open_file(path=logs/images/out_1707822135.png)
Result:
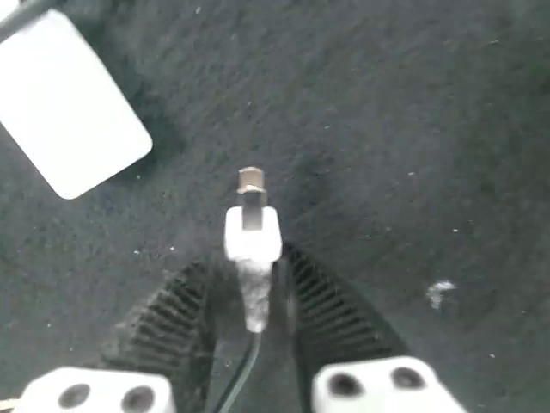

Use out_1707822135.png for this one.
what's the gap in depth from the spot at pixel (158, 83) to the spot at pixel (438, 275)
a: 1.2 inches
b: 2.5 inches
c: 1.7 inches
a
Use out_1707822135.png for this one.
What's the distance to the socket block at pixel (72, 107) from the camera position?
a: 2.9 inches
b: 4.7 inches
b
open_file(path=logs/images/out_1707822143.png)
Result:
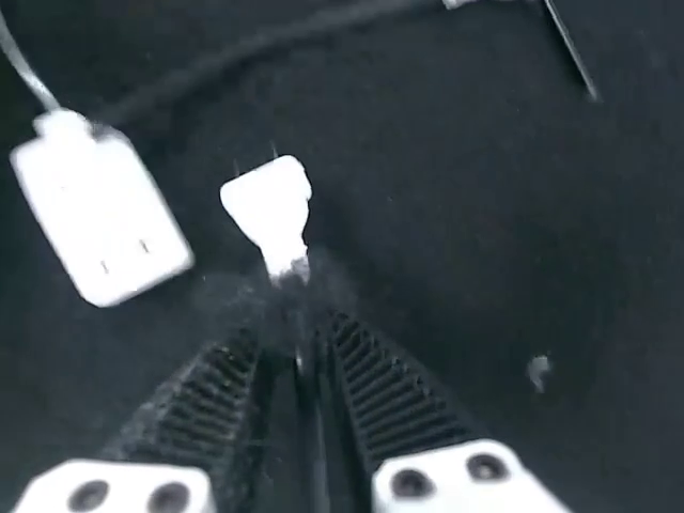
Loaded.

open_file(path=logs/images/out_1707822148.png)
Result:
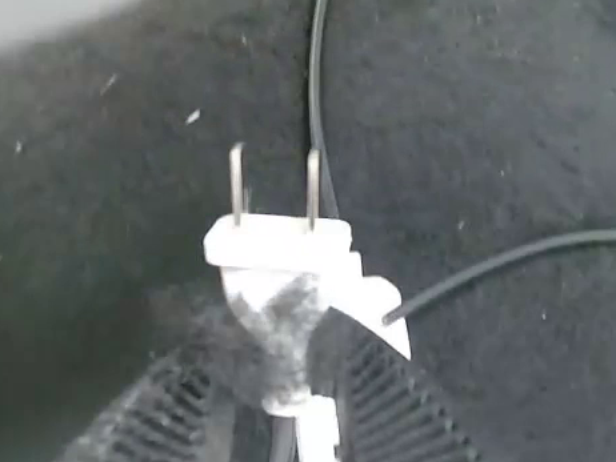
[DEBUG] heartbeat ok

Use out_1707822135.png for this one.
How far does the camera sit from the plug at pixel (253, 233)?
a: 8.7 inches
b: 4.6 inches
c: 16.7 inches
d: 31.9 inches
b
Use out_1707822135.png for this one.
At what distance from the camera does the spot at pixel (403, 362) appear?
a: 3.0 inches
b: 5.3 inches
a
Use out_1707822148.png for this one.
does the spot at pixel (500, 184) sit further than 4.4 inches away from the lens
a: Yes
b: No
a
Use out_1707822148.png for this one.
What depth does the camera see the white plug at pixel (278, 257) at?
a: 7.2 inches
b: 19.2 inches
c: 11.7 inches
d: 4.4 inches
d
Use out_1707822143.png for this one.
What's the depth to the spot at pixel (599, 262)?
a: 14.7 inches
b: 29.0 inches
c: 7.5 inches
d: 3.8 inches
c
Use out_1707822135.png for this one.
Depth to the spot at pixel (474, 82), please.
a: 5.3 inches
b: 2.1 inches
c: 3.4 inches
a
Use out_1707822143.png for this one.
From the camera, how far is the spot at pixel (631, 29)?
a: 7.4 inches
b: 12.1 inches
a
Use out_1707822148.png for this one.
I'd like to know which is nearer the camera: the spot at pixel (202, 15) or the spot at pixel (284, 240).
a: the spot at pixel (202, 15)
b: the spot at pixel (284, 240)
b
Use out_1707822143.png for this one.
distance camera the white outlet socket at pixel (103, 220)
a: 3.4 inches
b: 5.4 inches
b
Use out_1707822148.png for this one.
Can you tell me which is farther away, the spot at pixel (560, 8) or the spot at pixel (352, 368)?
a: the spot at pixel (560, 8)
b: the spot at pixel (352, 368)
a
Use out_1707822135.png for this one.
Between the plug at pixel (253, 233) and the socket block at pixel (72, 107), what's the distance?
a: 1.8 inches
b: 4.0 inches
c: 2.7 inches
c
